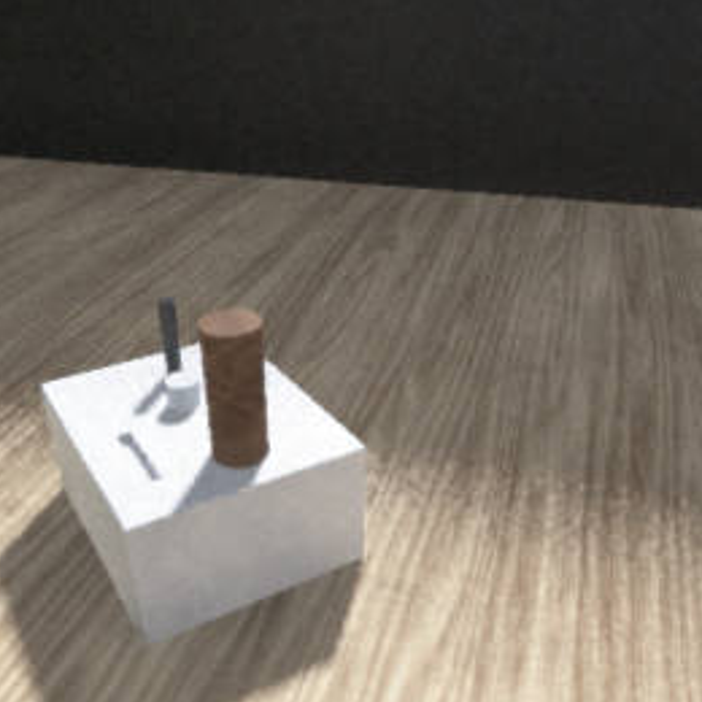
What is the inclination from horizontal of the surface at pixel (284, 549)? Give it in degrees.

90°.

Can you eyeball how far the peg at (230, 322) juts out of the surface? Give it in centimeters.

4 cm.

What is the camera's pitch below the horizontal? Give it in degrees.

27°.

